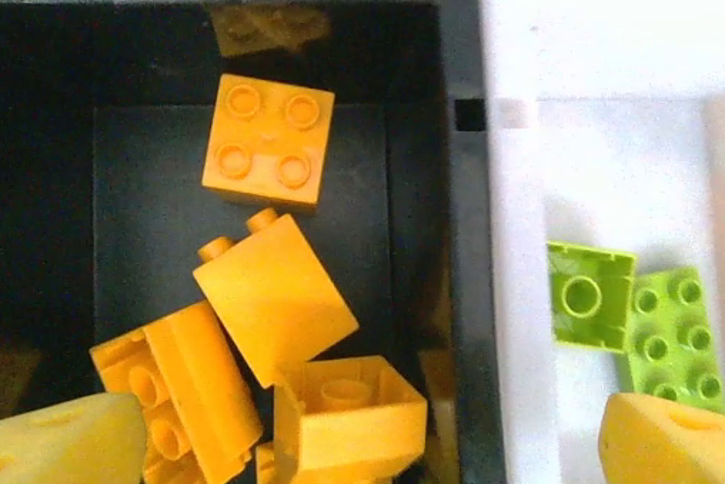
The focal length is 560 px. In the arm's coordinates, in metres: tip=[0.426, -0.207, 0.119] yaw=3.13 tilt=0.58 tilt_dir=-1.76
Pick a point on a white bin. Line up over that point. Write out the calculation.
White bin: at (650, 89)
Going straight down, the gripper lands at: (348, 374)
Offset right in the image ≈ 0.106 m
Offset up in the image ≈ 0.089 m
Image right, in the arm's axes = (cos(yaw), sin(yaw)) = (cos(3.13), sin(3.13)) = (-1.000, 0.012)
Image up, in the arm's axes = (-sin(yaw), cos(yaw)) = (-0.012, -1.000)
Move = offset right * image right + offset up * image up = 0.106 * (-1.000, 0.012) + 0.089 * (-0.012, -1.000) = (-0.107, -0.088) m
Goal = tip + move = (0.426, -0.207) + (-0.107, -0.088) = (0.319, -0.295) m
Distance to move = sqrt((-0.107)^2 + (-0.088)^2) = 0.139 m
Lined up before moving (within 0.02 m)? 0.139 >= 0.02, so no
